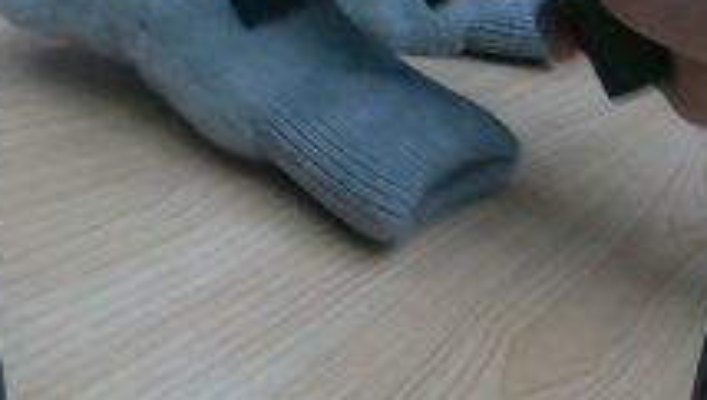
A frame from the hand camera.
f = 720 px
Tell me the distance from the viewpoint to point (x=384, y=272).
approx. 0.233 metres
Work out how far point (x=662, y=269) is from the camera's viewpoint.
approx. 0.262 metres
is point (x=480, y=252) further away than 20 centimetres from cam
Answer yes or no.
yes
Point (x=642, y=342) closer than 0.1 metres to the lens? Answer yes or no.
no
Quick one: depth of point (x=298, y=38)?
approx. 0.269 metres
